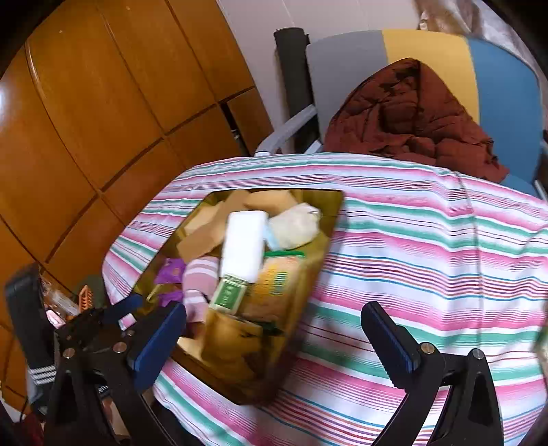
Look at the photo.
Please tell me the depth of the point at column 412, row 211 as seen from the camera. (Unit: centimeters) 25.9cm
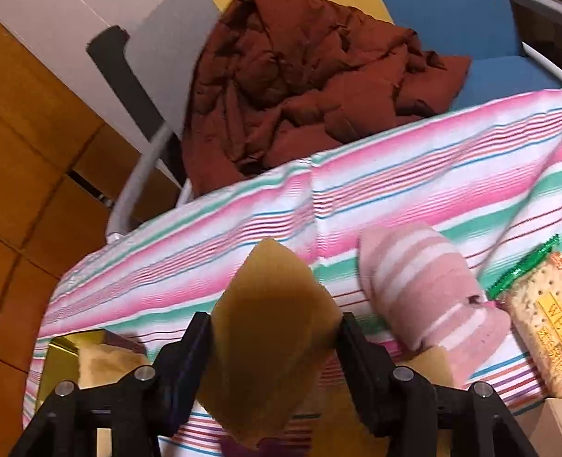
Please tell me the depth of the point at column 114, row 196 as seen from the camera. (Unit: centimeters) 112.9cm
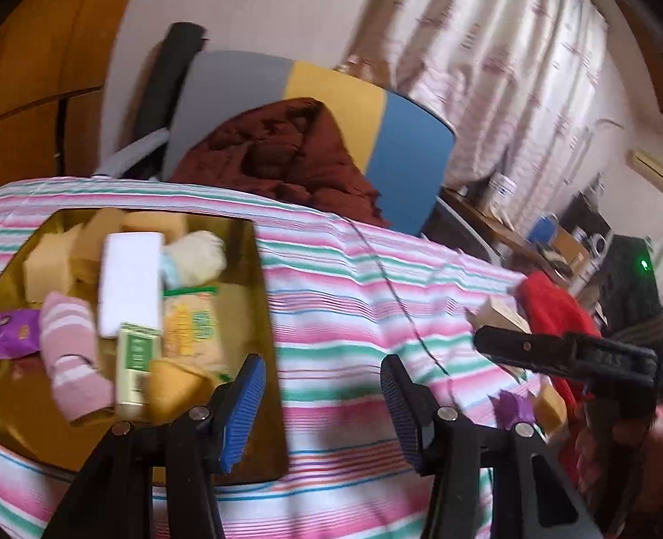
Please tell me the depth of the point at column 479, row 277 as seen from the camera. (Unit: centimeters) 58.2cm
